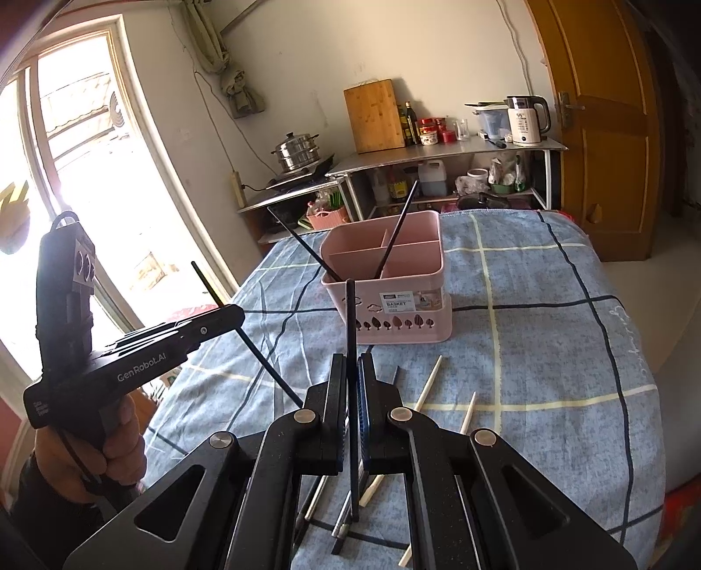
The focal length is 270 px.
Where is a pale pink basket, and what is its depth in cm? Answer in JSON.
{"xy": [407, 266], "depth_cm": 33.1}
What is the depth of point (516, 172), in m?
1.20
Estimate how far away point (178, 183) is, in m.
1.17
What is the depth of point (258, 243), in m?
1.72
